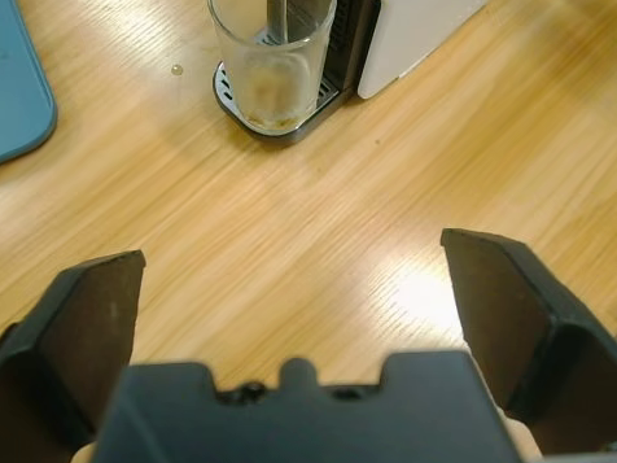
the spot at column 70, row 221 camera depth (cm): 29.2
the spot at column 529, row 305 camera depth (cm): 8.0
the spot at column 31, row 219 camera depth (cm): 29.0
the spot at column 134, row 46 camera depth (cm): 34.7
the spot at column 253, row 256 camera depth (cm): 29.6
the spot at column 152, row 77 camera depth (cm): 33.9
